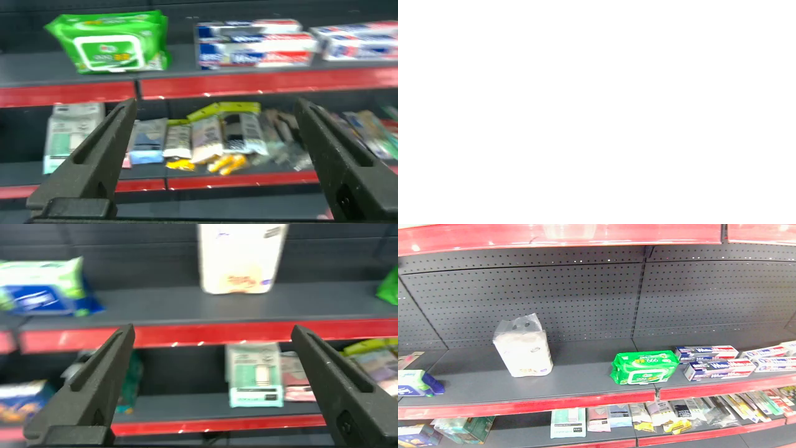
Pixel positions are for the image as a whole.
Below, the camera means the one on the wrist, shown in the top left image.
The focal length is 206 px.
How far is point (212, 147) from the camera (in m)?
0.686
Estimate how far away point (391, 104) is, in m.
0.805
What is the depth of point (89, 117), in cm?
75.0
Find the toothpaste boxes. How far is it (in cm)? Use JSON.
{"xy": [255, 42], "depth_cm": 38.5}
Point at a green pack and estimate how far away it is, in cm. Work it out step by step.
Position in the image: (106, 41)
Edge pixels: (105, 13), (108, 72)
Span in the image = sqrt((108 - 105)^2 + (72 - 13)^2) = 59 px
Physical span ≈ 10.9 cm
Depth = focal length * physical span / span in the image = 206 * 10.9 / 59 = 38.1 cm
